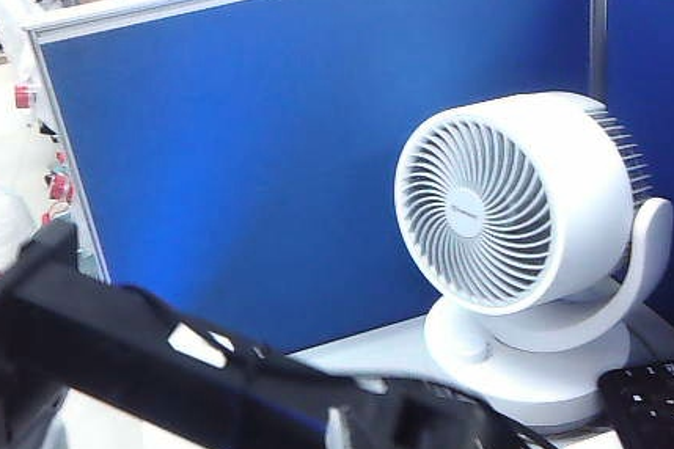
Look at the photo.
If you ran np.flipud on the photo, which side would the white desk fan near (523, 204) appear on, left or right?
right
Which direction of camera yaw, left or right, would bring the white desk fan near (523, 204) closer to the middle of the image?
right
